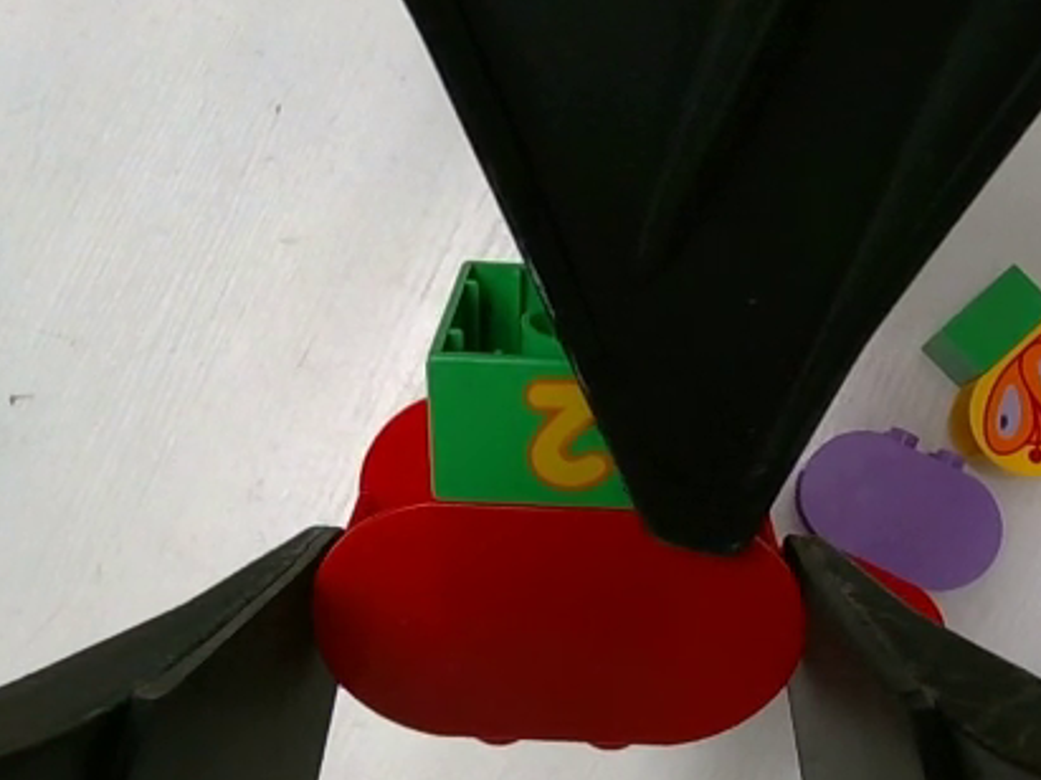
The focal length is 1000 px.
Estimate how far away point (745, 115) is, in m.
0.09
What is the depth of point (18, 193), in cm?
39.1
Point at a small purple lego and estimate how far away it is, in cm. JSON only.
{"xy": [902, 510], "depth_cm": 30.8}
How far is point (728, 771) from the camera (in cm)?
33.8
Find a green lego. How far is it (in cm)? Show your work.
Position in the image: (976, 340)
Opposite edges: (942, 371), (1035, 285)
Apparent size = sqrt((1035 - 942)^2 + (371 - 285)^2) = 127 px
Real size ≈ 3.9 cm
Depth = focal length * real size / apparent size = 1000 * 3.9 / 127 = 30.7 cm
